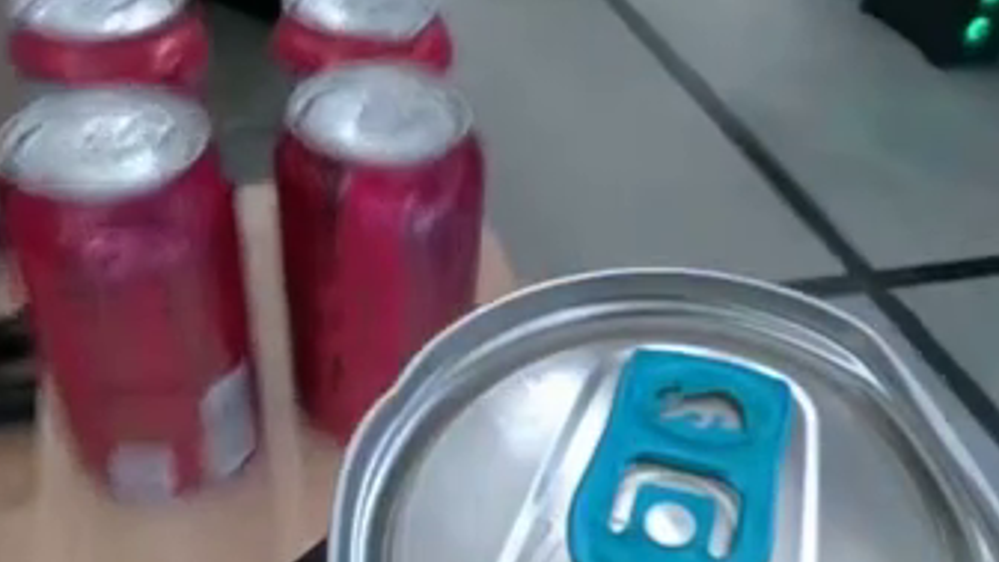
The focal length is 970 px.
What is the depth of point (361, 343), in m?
0.316
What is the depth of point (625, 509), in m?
0.087
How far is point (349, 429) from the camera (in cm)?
34.4
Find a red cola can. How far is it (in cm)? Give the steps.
Position in the image: (358, 7)
Endpoints: (280, 20), (437, 16)
Apparent span = sqrt((437 - 280)^2 + (20 - 16)^2) = 157 px
Real span: about 5.5 cm
Depth = focal length * real span / apparent span = 970 * 5.5 / 157 = 34.0 cm
